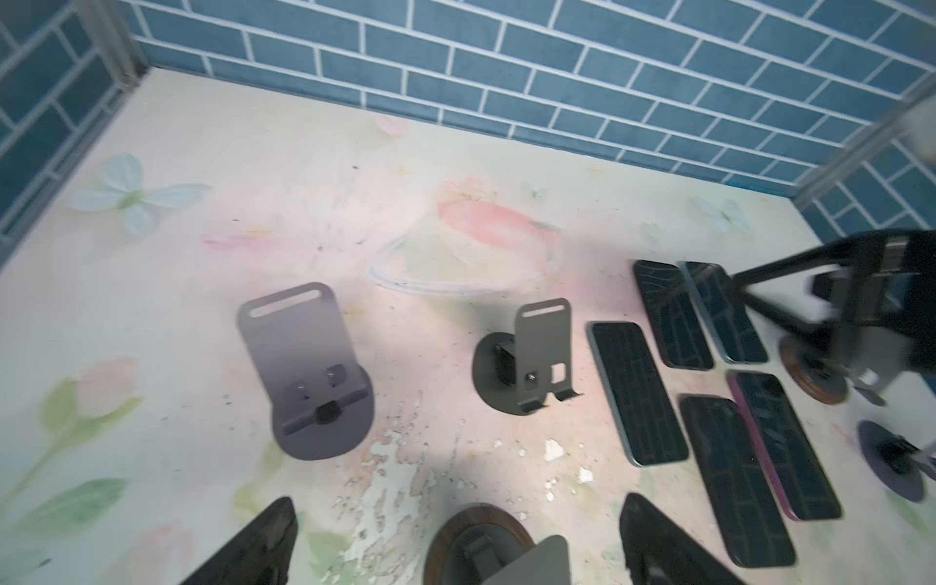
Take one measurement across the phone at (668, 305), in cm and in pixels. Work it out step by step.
Actual size: about 14.6 cm
Edge pixels: (654, 262), (690, 369)
Size in pixels = sqrt((690 - 654)^2 + (369 - 262)^2) = 113 px
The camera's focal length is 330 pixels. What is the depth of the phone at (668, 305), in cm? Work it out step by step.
Depth = focal length * actual size / size in pixels = 330 * 14.6 / 113 = 42.6 cm
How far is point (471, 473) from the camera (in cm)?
28.6
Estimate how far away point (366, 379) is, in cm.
30.6
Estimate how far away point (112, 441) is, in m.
0.24
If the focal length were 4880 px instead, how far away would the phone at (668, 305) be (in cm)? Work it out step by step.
Depth = focal length * actual size / size in pixels = 4880 * 14.6 / 113 = 630.5 cm
